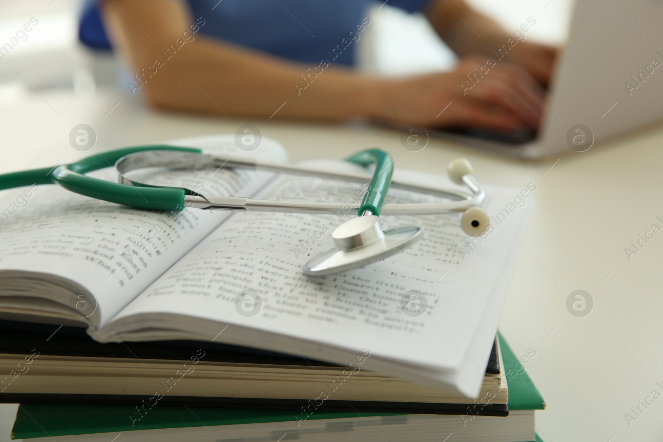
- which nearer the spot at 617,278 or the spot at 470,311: spot at 470,311
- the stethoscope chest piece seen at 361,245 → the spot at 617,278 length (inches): 5
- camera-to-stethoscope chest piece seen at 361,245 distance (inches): 11
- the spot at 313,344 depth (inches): 10
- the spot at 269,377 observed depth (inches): 11
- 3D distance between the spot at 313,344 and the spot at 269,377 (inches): 1
